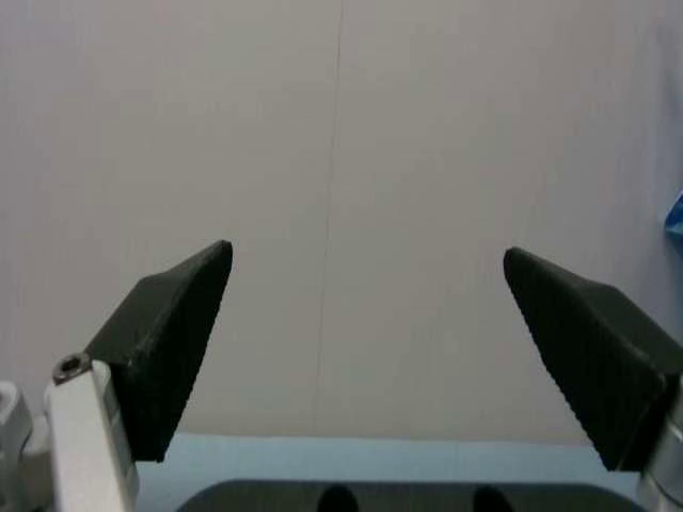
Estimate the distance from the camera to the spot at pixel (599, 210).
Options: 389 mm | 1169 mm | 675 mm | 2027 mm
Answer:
675 mm
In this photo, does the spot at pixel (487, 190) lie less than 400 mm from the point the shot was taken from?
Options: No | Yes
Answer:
No
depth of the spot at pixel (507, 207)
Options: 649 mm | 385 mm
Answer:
649 mm
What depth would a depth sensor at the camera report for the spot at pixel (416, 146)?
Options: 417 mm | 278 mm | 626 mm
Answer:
626 mm
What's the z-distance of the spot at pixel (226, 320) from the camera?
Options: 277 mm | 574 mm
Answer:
574 mm
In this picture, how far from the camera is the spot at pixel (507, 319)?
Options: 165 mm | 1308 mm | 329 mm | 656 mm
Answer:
656 mm
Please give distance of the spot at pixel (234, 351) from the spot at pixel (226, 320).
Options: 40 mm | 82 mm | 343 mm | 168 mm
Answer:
40 mm
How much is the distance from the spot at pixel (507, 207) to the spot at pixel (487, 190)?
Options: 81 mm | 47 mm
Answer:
47 mm
